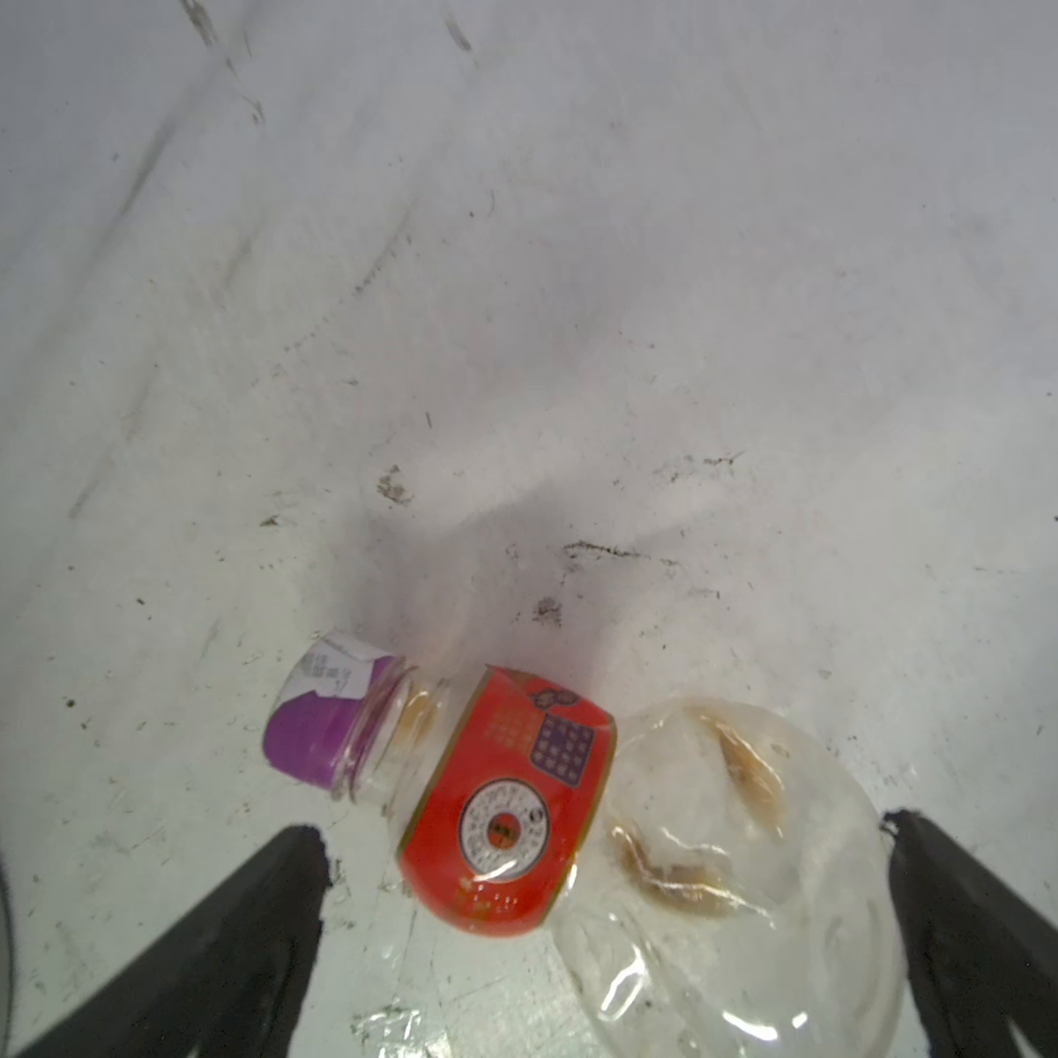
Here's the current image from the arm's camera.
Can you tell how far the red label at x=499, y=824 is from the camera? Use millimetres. It's roughly 125 millimetres from the lens.
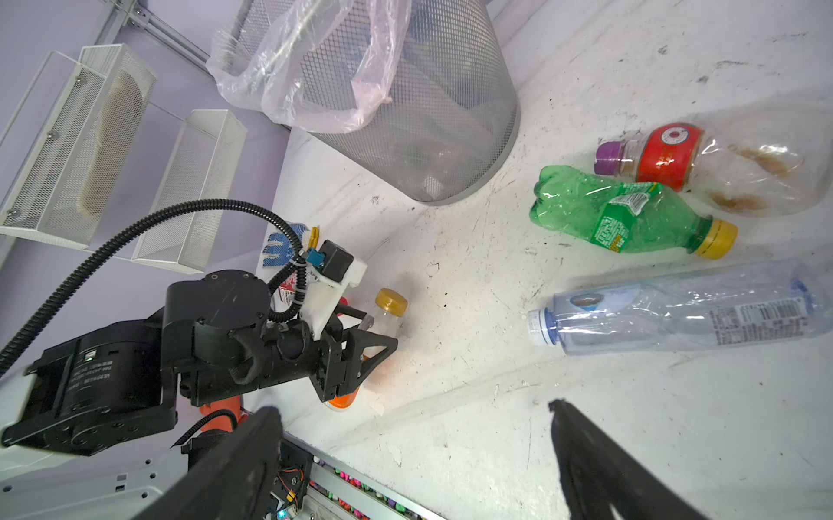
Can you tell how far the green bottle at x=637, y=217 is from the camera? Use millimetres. It's roughly 252 millimetres from the lens.
